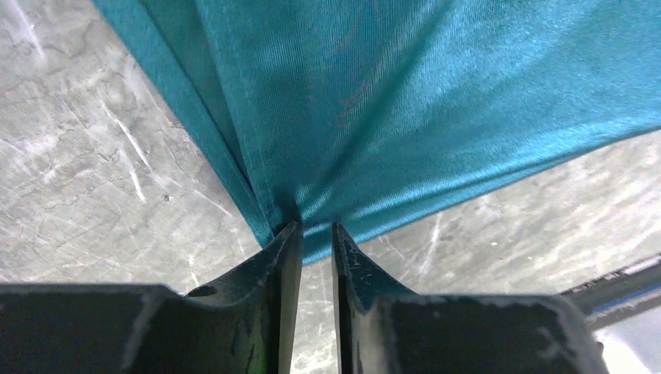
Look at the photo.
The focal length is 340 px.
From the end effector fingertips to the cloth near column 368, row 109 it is 2 in.
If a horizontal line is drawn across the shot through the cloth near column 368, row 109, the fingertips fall below it.
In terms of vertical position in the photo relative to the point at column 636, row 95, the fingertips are further down.
